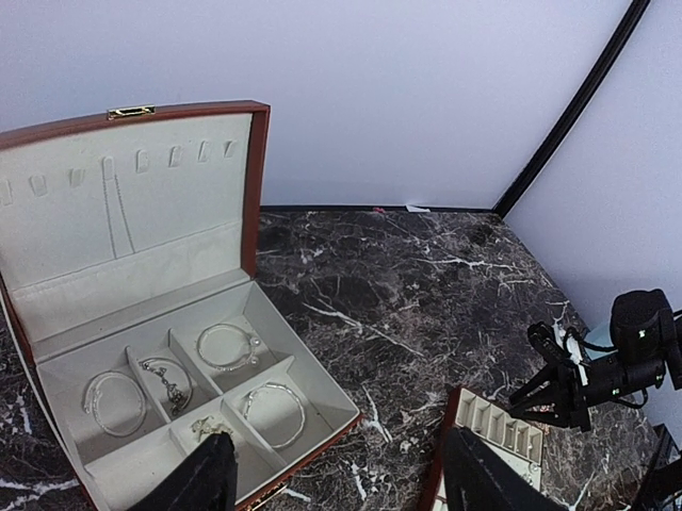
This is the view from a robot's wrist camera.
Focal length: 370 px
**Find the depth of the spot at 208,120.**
Looks like 256 mm.

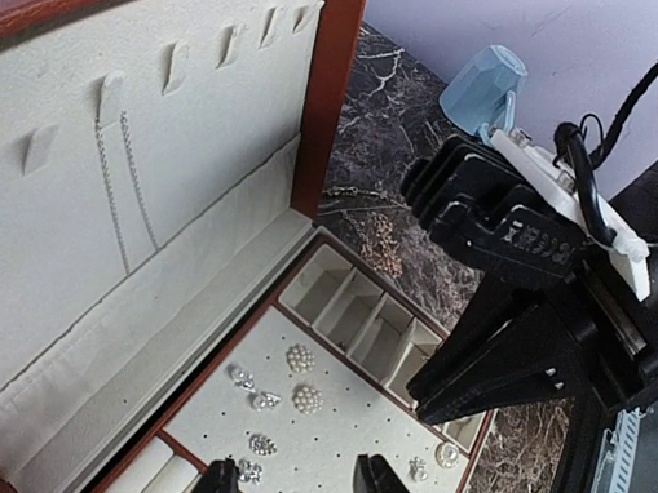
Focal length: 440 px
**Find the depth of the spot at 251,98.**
Looks like 175 mm.

